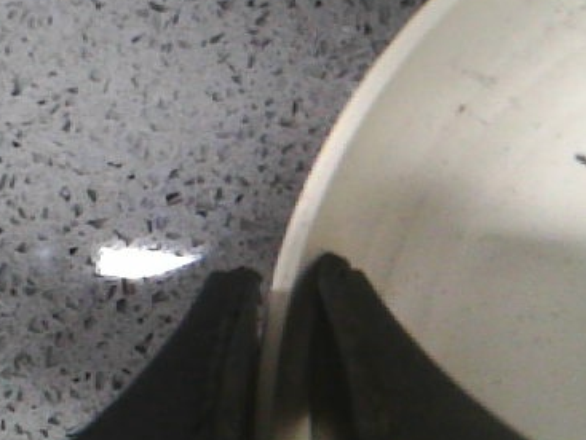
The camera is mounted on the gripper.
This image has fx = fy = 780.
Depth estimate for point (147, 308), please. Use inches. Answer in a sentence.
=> Point (147, 308) sits 5.7in from the camera.
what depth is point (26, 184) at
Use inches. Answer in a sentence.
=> Along the camera's viewing axis, point (26, 184) is 5.7in out.
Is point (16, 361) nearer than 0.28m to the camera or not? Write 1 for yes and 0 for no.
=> 1
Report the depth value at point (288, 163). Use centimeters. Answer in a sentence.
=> In this image, the depth of point (288, 163) is roughly 13.9cm.
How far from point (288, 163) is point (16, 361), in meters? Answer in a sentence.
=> As the crow flies, point (16, 361) to point (288, 163) is 0.063m.
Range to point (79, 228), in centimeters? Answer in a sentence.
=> Measured from the camera, point (79, 228) is 14.4cm away.
